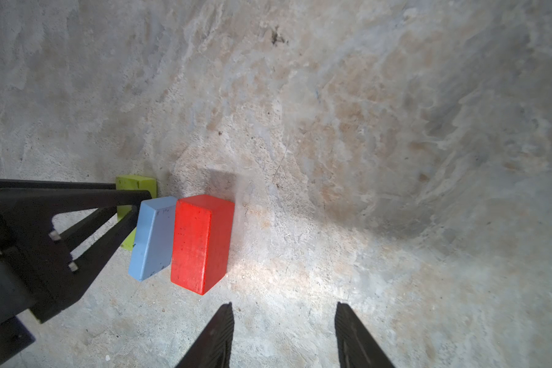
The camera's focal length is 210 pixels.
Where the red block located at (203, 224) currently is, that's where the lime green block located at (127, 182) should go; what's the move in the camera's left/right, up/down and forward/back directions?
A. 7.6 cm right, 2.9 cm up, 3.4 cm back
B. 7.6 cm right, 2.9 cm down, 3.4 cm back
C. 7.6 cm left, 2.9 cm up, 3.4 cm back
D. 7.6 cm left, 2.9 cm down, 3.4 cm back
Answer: B. 7.6 cm right, 2.9 cm down, 3.4 cm back
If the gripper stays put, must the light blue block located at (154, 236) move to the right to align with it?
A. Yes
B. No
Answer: A. Yes
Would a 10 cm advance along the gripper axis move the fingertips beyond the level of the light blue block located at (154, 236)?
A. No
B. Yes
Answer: B. Yes
